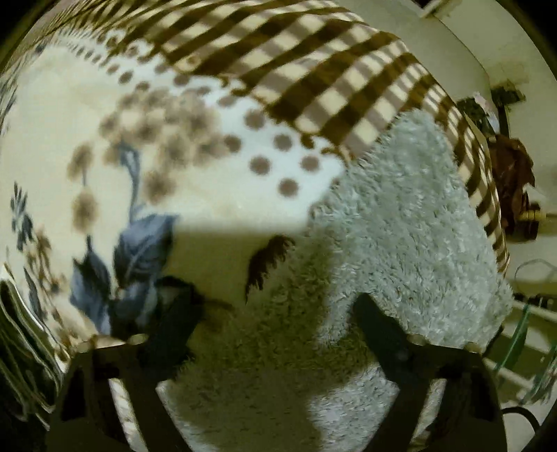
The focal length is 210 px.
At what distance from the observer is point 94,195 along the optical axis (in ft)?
0.211

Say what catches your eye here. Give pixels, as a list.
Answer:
- pants (400, 216)
- dark folded garment (21, 348)
